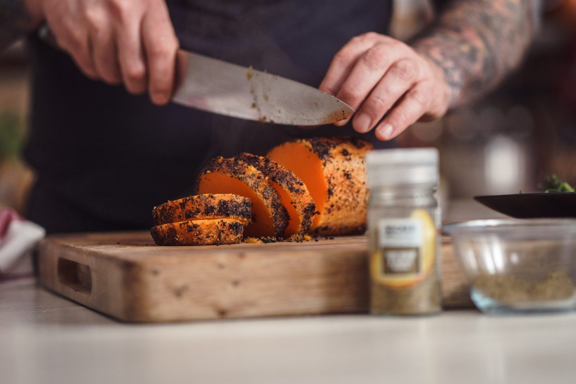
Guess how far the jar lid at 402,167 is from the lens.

It's about 0.607 metres away.

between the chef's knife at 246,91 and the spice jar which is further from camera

It's the chef's knife.

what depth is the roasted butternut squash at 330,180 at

The roasted butternut squash at 330,180 sits about 0.858 metres away.

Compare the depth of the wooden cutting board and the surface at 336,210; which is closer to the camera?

The wooden cutting board, it seems.

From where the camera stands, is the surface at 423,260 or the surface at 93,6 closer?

The surface at 423,260, by the look of it.

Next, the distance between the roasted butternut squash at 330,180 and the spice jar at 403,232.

Roughly 0.254 metres in a straight line.

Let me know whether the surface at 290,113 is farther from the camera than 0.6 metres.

Yes.

